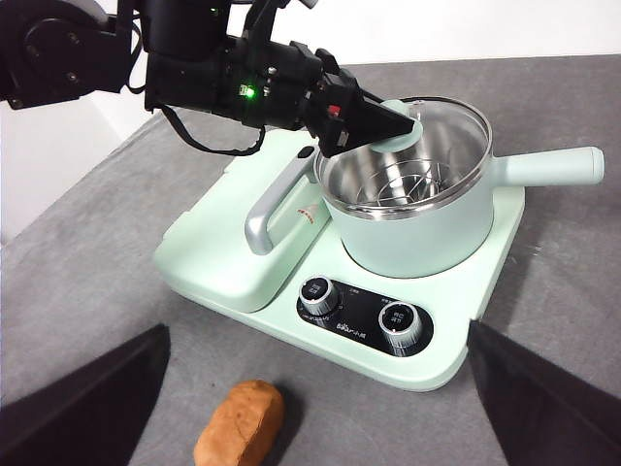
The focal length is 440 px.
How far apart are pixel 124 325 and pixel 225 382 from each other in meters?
0.188

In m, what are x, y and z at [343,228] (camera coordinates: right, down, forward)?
(0.023, -0.003, 0.403)

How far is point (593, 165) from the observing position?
34.5cm

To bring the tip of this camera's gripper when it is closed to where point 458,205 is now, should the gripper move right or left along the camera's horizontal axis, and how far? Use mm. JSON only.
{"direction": "right", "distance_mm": 111}

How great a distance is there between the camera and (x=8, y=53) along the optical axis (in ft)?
0.873

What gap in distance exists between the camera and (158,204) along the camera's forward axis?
733mm

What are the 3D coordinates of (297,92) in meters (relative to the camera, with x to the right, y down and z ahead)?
(-0.016, -0.103, 0.326)

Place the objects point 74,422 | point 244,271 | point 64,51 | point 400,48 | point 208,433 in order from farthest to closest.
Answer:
point 400,48, point 244,271, point 208,433, point 64,51, point 74,422

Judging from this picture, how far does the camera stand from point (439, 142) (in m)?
0.395

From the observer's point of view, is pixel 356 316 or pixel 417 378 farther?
pixel 356 316

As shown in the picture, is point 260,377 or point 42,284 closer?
point 260,377

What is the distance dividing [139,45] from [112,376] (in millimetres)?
268

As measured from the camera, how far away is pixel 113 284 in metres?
0.624

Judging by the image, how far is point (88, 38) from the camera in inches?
10.94

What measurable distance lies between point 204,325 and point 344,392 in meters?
0.198

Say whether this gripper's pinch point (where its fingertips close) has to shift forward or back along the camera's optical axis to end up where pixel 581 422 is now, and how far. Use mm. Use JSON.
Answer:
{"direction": "back", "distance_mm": 47}

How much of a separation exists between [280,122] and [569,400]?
0.292m

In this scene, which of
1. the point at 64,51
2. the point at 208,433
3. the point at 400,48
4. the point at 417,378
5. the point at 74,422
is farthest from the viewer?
the point at 400,48

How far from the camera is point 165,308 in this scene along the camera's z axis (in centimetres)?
55.9

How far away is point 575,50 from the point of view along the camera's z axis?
0.653 m

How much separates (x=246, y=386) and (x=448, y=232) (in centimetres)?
22.6

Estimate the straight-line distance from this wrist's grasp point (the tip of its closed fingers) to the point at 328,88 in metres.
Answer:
0.242

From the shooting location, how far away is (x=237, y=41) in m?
0.307

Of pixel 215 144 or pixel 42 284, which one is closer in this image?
pixel 42 284

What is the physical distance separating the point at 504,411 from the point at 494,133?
55.4cm

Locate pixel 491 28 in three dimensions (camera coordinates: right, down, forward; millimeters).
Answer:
(272, -319, 691)

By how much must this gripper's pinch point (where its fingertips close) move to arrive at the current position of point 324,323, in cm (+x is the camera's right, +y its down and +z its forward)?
(0.5, 5.5, 27.6)
